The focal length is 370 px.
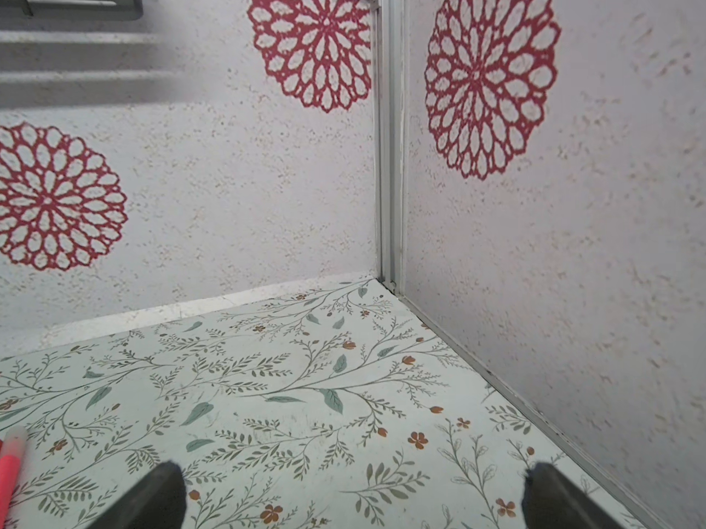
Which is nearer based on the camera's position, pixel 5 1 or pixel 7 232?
pixel 5 1

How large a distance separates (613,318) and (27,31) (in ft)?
2.103

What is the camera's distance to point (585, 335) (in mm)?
324

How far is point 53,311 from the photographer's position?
1.639 feet

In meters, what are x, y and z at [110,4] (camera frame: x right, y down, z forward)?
(-0.230, -0.231, 0.358)

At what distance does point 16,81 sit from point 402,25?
1.536ft

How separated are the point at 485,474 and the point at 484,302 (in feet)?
0.698

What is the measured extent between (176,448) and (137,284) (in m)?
0.292

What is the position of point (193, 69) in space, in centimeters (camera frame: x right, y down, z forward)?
(-20.3, -23.2, 47.8)

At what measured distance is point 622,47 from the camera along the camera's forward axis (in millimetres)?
265

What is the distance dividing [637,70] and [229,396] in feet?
1.404

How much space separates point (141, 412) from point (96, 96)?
35.3 cm

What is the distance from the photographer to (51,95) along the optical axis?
43.5 centimetres

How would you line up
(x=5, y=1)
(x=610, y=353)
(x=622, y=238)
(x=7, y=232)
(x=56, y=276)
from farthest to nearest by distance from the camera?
1. (x=56, y=276)
2. (x=7, y=232)
3. (x=5, y=1)
4. (x=610, y=353)
5. (x=622, y=238)

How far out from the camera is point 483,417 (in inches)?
12.84

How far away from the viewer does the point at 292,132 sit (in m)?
0.543

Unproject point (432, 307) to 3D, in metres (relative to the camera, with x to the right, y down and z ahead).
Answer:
(0.123, 0.063, 0.566)

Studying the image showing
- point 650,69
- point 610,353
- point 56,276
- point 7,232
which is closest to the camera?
point 650,69

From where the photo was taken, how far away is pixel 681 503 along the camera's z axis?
268 millimetres

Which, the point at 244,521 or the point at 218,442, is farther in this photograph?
the point at 218,442

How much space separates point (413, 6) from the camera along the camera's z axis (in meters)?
0.490

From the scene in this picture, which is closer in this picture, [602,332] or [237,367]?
[602,332]

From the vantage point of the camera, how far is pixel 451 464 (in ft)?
0.935
